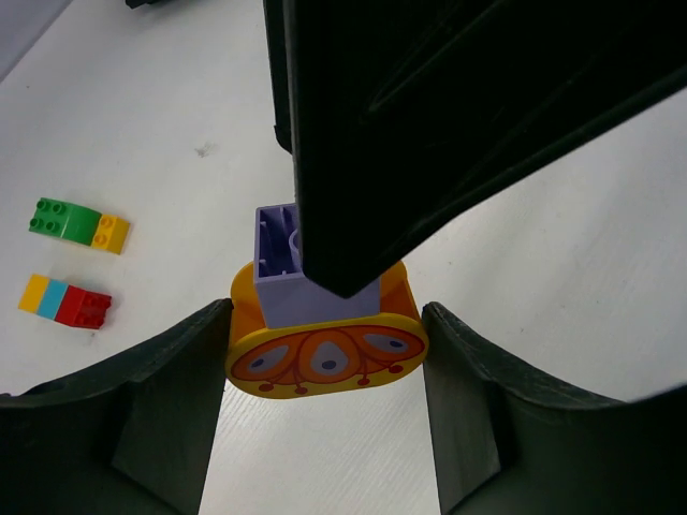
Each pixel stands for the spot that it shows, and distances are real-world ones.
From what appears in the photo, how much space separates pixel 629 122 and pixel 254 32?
1.143 ft

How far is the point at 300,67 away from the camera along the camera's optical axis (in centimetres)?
5.2

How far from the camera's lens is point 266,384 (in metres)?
0.129

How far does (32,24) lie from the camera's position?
1.553 ft

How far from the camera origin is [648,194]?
1.054 ft

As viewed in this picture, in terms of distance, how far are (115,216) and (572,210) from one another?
38.4 cm

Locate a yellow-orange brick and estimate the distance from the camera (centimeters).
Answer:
(322,359), 12.4 centimeters

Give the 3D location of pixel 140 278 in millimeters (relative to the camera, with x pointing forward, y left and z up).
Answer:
(372, 177, -13)

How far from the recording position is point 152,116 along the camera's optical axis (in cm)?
41.0

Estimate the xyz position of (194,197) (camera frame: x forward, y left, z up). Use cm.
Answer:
(38.2, 13.2, 6.0)

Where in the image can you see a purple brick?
[281,268]

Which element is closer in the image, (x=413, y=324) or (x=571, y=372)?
(x=413, y=324)

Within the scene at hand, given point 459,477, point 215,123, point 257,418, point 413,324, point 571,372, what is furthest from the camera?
point 215,123

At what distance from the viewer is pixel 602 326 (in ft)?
1.002

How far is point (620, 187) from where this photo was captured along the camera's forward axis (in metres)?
0.326

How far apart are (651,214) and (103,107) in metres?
0.504

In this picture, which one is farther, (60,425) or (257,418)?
(257,418)

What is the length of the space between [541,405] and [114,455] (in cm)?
7.0

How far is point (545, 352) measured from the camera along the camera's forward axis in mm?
307
